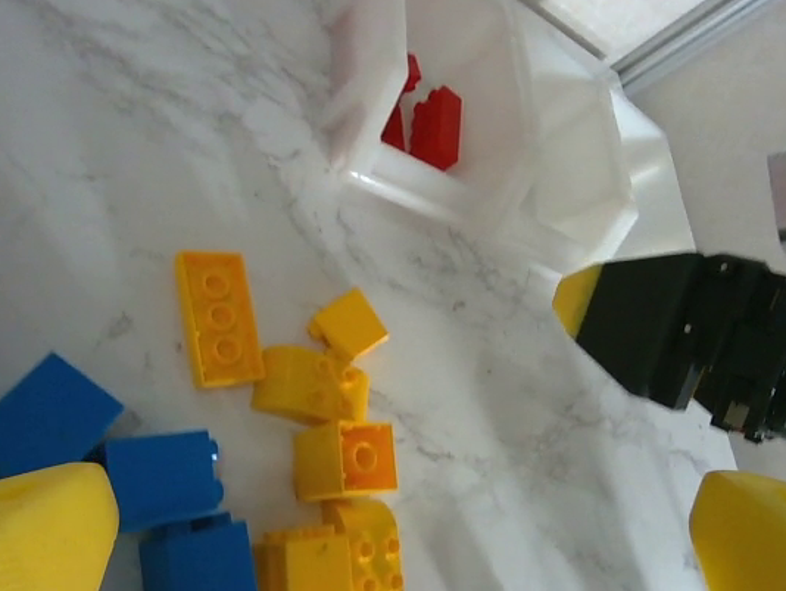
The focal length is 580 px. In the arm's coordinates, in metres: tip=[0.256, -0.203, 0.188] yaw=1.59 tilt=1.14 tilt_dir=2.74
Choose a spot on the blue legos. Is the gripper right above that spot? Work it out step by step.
Blue legos: pixel (164, 475)
Going straight down, the gripper lands at: (93, 550)
Offset right in the picture ≈ 0.009 m
Offset up in the picture ≈ 0.025 m
Picture right, in the arm's axes = (cos(yaw), sin(yaw)) = (cos(1.59), sin(1.59)) = (-0.019, 1.000)
Picture up, in the arm's axes = (-sin(yaw), cos(yaw)) = (-1.000, -0.019)
Move = offset right × picture right + offset up × picture up = 0.009 × (-0.019, 1.000) + 0.025 × (-1.000, -0.019) = (-0.025, 0.009) m
New position = tip + move = (0.256, -0.203) + (-0.025, 0.009) = (0.231, -0.194) m
Distance to move = √((-0.025)² + 0.009²) = 0.027 m
Lined up (within 0.02 m)? 0.027 ≥ 0.02, so no
